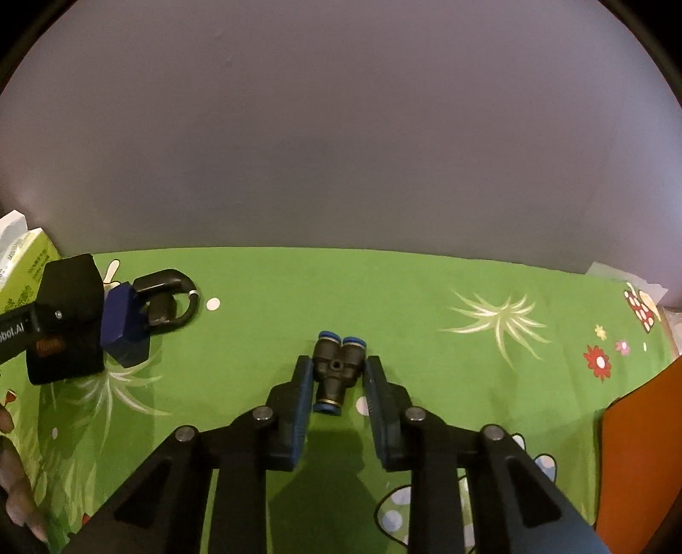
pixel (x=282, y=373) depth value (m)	0.118
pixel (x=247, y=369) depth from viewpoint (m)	0.119
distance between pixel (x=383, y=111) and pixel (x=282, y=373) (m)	0.139
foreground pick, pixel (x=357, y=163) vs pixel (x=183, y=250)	pixel (x=357, y=163)
